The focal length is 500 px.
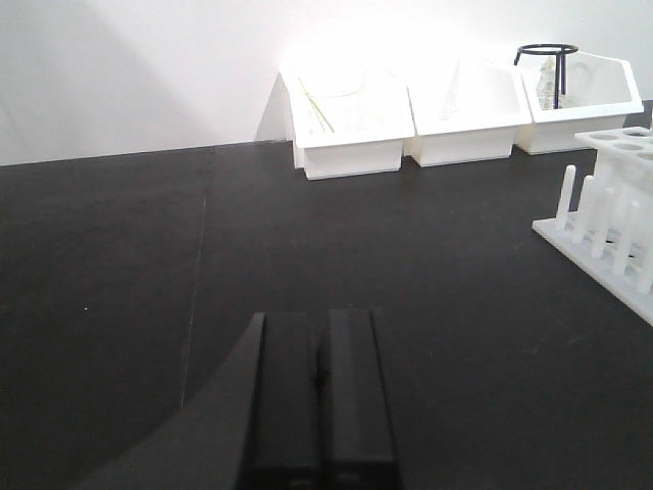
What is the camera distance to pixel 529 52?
72.6 cm

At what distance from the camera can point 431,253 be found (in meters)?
0.488

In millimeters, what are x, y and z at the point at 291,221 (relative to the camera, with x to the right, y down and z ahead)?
(-29, -2, 571)

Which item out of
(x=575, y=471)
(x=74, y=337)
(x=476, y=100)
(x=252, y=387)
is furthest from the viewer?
(x=476, y=100)

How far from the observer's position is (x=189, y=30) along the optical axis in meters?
0.764

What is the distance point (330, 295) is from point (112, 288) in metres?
0.205

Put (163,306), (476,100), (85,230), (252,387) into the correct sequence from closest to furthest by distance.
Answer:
(252,387), (163,306), (85,230), (476,100)

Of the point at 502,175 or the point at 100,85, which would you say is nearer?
the point at 502,175

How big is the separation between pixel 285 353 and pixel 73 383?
0.323 metres

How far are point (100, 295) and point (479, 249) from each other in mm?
358

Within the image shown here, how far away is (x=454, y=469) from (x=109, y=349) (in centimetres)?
37.5

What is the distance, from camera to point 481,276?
1.469ft

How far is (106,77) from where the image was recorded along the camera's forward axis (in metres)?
0.777

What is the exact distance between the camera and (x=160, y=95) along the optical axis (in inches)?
31.58

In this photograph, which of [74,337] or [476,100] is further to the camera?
[476,100]

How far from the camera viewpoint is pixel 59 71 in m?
0.763

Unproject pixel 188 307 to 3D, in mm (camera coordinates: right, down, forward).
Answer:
(-111, 73, 433)

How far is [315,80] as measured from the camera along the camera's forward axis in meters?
0.811

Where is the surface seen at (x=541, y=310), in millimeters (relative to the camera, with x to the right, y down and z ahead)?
(177, 69, 399)

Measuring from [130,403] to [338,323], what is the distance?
28.6 cm

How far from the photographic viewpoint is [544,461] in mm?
282

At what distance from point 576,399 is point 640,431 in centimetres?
3.7

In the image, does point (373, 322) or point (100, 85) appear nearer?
point (373, 322)
